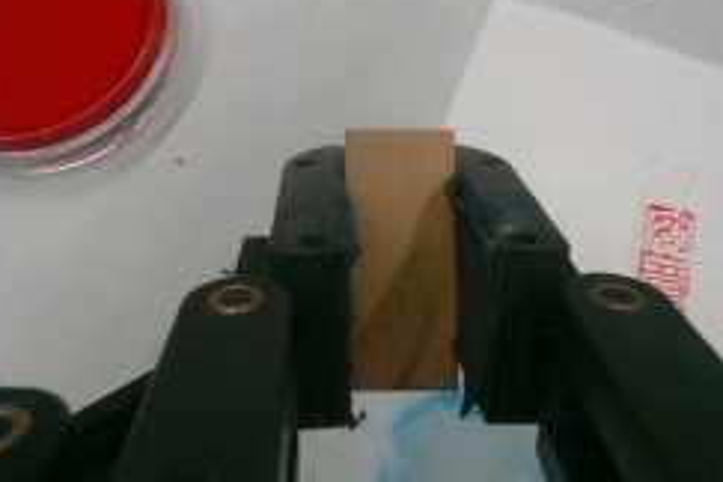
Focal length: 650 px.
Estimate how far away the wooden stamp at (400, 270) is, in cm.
10.1
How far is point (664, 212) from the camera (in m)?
0.17
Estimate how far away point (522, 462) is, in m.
0.15
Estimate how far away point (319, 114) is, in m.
0.18
